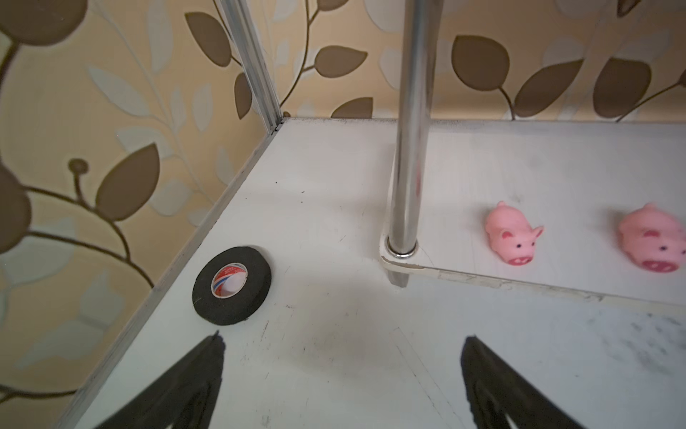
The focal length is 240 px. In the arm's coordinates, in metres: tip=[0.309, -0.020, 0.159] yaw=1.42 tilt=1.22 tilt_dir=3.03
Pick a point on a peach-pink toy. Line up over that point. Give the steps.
Peach-pink toy: pixel (513, 237)
Where the gripper would land: (360, 405)
Gap right in the image ≈ 0.131 m
Gap up in the image ≈ 0.089 m
Image right, in the arm's axes = (cos(yaw), sin(yaw)) = (cos(1.42), sin(1.42)) = (0.150, 0.989)
Image up, in the arm's axes = (-sin(yaw), cos(yaw)) = (-0.989, 0.150)
Move = gap right · image right + gap up · image up = 0.131 · (0.150, 0.989) + 0.089 · (-0.989, 0.150) = (-0.068, 0.143) m
New position = tip + move = (0.309, -0.020) + (-0.068, 0.143) = (0.241, 0.123) m
Length of the move = √((-0.068)² + 0.143²) = 0.158 m
Lined up before the move (within 0.02 m)? 0.158 ≥ 0.02, so no
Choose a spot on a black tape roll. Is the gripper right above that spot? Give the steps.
Black tape roll: pixel (225, 304)
Where the gripper would land: (360, 405)
Gap right in the image ≈ -0.143 m
Gap up in the image ≈ 0.084 m
Image right, in the arm's axes = (cos(yaw), sin(yaw)) = (cos(1.42), sin(1.42)) = (0.150, 0.989)
Image up, in the arm's axes = (-sin(yaw), cos(yaw)) = (-0.989, 0.150)
Move = gap right · image right + gap up · image up = -0.143 · (0.150, 0.989) + 0.084 · (-0.989, 0.150) = (-0.105, -0.129) m
New position = tip + move = (0.309, -0.020) + (-0.105, -0.129) = (0.204, -0.149) m
Length of the move = √((-0.105)² + (-0.129)²) = 0.166 m
Lined up (within 0.02 m)? 0.166 ≥ 0.02, so no
